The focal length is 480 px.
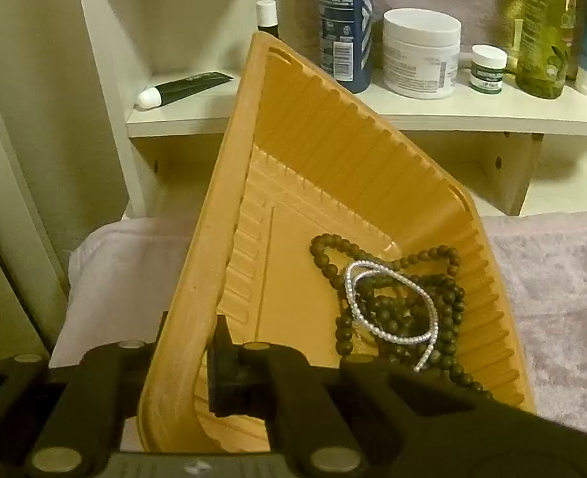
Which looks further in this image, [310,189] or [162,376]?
[310,189]

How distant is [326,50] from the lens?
13.41 inches

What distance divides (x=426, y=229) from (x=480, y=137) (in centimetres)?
14.7

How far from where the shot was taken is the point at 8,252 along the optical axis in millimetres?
496

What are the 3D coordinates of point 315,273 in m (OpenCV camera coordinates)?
(0.013, 0.020, 0.280)

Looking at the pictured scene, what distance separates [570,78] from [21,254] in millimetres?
634

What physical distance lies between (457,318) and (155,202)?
0.895ft

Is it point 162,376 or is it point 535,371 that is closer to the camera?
point 162,376

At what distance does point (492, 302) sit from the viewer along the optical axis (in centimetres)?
28.4

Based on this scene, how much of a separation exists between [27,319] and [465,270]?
0.545 meters

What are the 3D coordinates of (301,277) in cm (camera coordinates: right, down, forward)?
(0.5, 2.2, 26.8)

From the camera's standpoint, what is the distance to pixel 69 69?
0.396 meters

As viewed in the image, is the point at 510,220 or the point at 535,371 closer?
the point at 535,371

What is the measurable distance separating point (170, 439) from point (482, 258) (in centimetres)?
27.2

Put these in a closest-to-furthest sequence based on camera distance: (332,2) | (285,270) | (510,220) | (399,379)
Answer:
(399,379) < (285,270) < (332,2) < (510,220)

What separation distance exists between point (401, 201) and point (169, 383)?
0.937ft

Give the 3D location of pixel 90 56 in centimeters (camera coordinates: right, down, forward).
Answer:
(-18.6, -17.2, 39.1)

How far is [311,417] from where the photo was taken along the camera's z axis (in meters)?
0.075

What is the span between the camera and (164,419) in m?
0.093

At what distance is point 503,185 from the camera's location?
0.413 m

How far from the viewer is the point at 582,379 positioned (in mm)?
272

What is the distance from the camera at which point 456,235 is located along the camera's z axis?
0.344 metres

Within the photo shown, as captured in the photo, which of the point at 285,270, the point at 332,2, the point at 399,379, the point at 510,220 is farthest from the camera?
the point at 510,220
